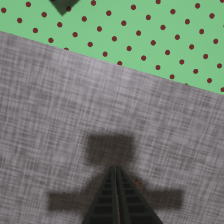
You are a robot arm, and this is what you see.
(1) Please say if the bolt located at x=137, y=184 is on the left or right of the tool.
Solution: right
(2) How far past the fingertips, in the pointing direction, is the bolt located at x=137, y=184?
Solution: 5.5 centimetres
